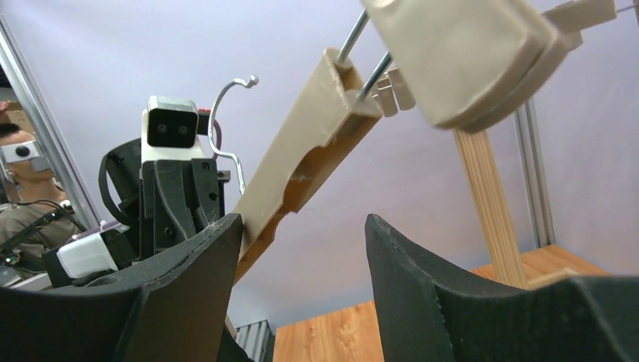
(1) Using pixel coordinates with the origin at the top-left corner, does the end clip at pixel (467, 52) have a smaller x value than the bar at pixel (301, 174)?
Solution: No.
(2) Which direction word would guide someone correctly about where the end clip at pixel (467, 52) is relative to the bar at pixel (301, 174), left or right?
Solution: Right.
